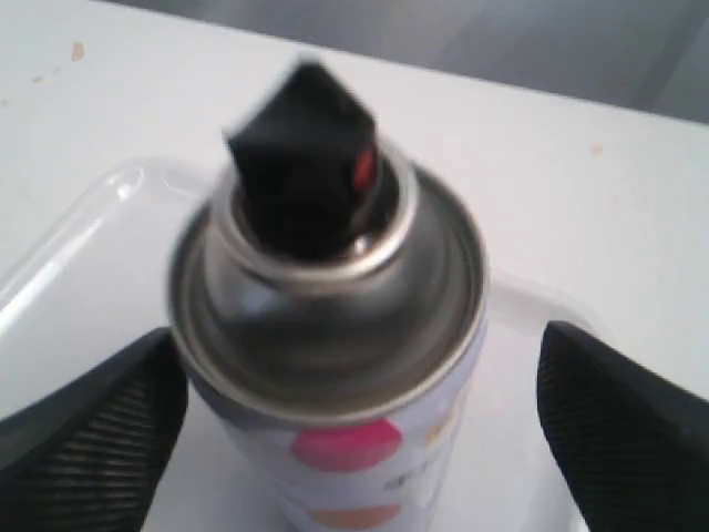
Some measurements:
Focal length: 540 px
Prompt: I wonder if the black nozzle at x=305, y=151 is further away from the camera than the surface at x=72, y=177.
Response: no

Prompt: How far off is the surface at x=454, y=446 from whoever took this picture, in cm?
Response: 20.5 centimeters

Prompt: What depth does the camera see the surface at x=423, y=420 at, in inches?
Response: 3.6 inches

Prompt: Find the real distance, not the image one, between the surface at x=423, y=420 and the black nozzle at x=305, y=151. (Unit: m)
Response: 0.049 meters

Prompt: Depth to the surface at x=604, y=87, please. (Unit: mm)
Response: 436 millimeters

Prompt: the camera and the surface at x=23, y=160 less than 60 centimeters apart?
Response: yes

